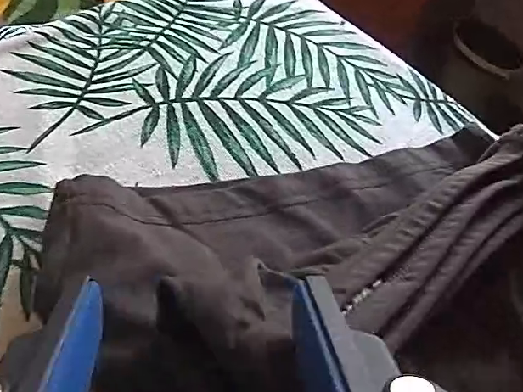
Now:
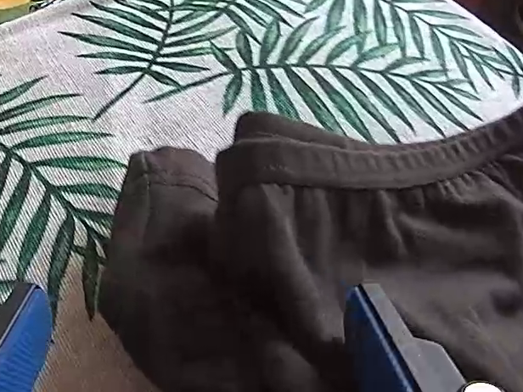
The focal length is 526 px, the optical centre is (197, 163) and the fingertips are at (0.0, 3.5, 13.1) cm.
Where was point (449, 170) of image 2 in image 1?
[347, 190]
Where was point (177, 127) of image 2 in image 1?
[100, 156]
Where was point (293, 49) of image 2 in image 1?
[206, 83]
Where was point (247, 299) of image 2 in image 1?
[163, 302]
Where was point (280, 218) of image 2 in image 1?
[190, 233]
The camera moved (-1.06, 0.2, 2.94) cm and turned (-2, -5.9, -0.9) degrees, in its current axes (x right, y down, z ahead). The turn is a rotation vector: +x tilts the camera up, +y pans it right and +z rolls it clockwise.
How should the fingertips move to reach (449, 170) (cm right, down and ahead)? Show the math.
Same point in image 1: (347, 190)
Lens distortion: too large to triangulate
Estimated depth ≈ 15.9 cm
Right of the camera ≈ 8.3 cm
Down from the camera ≈ 0.2 cm
From the fingertips = (right, down, depth) - fingertips = (8.3, 0.2, 15.9) - (0.0, 3.5, 13.1) = (8.3, -3.3, 2.8) cm
Between the fingers? no
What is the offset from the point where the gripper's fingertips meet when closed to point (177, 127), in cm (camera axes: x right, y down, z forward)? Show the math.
Same point in image 1: (100, 156)
Lens distortion: small
Corrected for the turn = (100, 156) rotated by (2, 5.9, 0.9) degrees = (155, 137)
Shift in x = 155 - 177 = -22 px
Pixels from centre = 155 - 197 = -42 px
Depth = (focal length × move right - pixels from centre × move ahead) / shift = (526 × (-1.06) - (-42) × 2.94) / (-22) = (-557.56 - (-123.48)) / (-22) = -434.08 / (-22) = 19.7 cm
Right of the camera = (x - centre x) × depth / focal length = (177 - 197) × 19.7 / 526 = -0.7 cm
Down from the camera = (y - centre y) × depth / focal length = (127 - 163) × 19.7 / 526 = -1.3 cm
From the fingertips = (right, down, depth) - fingertips = (-0.7, -1.3, 19.7) - (0.0, 3.5, 13.1) = (-0.7, -4.8, 6.6) cm
Between the fingers? no
